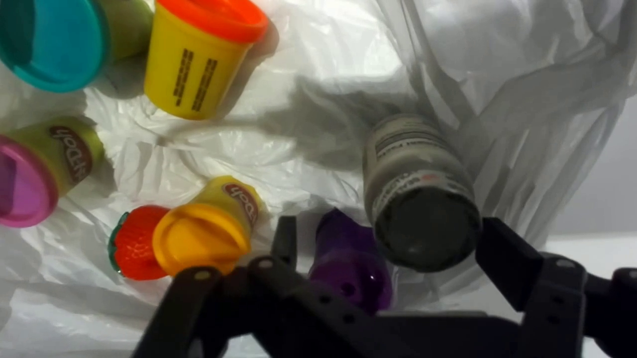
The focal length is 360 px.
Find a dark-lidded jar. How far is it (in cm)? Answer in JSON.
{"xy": [415, 154], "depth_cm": 15.0}
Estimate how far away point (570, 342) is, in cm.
7.7
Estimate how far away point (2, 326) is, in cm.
20.0
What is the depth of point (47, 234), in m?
0.22
